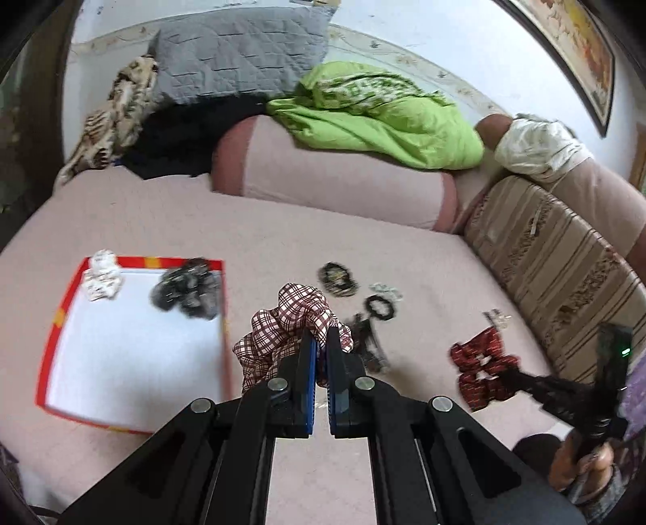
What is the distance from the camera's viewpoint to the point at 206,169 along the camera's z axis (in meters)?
0.645

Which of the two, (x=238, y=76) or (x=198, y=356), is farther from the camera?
(x=238, y=76)

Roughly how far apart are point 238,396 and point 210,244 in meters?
0.295

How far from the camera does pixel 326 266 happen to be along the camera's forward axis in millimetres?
456

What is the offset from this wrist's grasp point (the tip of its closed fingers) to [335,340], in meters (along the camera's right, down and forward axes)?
(0.007, -0.004, -0.023)

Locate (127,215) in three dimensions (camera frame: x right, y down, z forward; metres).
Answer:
(-0.436, -0.122, 0.424)

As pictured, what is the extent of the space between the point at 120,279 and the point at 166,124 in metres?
0.540

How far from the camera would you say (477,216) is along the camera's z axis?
0.750m

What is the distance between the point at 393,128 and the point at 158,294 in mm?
720

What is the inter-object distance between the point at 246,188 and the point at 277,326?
0.589 meters

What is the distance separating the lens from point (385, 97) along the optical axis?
0.562 m

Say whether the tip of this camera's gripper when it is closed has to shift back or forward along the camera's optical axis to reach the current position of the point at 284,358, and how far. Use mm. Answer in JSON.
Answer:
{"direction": "back", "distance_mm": 30}

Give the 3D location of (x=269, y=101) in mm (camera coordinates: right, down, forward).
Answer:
(-161, -519, 628)

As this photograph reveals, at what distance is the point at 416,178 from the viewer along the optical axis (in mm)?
710

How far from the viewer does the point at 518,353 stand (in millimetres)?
416

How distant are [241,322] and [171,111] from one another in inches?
26.82

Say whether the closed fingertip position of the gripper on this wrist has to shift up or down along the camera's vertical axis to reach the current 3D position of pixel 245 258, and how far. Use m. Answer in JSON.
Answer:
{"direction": "up", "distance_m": 0.057}

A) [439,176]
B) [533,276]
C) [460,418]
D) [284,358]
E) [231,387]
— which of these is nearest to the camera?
[460,418]

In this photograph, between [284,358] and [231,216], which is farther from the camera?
[231,216]

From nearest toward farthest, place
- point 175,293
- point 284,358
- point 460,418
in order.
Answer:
point 460,418, point 284,358, point 175,293

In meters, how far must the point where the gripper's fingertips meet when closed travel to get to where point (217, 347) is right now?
0.219

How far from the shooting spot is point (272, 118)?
63.1 cm

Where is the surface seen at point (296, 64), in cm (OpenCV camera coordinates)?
(-7.6, -62.1, 55.4)

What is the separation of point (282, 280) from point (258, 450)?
0.381 m

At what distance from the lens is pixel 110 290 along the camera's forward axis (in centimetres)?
25.8

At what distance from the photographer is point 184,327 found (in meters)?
0.294

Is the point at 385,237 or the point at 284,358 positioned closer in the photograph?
the point at 284,358
